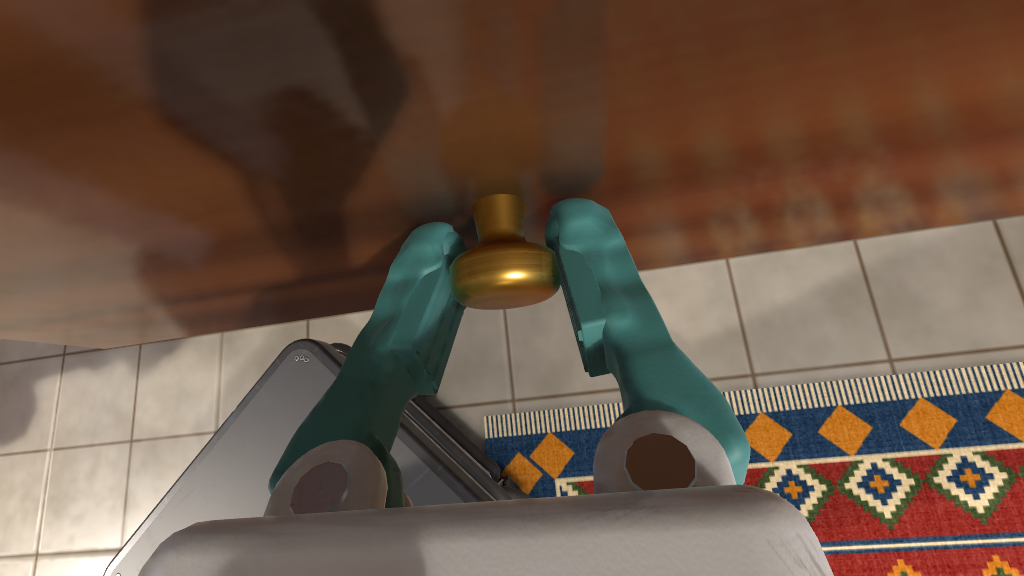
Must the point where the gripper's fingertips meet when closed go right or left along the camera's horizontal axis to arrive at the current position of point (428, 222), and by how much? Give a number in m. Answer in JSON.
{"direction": "left", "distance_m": 0.021}

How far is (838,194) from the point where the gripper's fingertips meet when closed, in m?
0.093

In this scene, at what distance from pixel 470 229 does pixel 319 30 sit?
72 mm

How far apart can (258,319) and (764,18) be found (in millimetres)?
208

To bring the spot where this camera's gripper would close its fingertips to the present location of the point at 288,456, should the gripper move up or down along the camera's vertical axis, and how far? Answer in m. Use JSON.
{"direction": "down", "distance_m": 0.039}

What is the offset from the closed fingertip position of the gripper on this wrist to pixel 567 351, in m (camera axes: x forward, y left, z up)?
(0.691, -0.097, -0.121)

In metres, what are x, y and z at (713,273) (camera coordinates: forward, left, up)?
(0.796, -0.344, 0.025)

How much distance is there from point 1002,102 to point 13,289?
0.820 ft

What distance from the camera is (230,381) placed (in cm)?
93.0

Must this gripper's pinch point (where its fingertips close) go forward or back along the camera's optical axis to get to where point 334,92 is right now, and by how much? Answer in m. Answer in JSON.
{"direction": "back", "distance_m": 0.053}

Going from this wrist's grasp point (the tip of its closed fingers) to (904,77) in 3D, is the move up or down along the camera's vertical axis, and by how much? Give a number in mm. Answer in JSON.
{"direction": "up", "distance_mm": 26}

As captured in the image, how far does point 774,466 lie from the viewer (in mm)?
711

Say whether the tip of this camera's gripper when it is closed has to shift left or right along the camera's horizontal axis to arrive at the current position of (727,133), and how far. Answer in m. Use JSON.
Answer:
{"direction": "right", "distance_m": 0.043}

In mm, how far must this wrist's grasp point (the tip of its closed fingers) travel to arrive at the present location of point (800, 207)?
88

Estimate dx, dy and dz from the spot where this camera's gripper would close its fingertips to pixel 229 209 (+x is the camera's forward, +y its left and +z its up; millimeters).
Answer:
(-20, 61, 7)

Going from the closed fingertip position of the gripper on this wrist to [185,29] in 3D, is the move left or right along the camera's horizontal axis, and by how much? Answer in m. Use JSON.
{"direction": "left", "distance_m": 0.039}

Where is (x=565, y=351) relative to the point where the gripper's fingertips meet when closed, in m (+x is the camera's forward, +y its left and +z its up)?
(0.692, -0.094, -0.121)

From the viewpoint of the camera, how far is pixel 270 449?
61.6 cm

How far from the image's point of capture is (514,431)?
797 millimetres

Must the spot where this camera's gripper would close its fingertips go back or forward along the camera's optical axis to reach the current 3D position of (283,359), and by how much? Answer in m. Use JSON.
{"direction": "forward", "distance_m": 0.520}
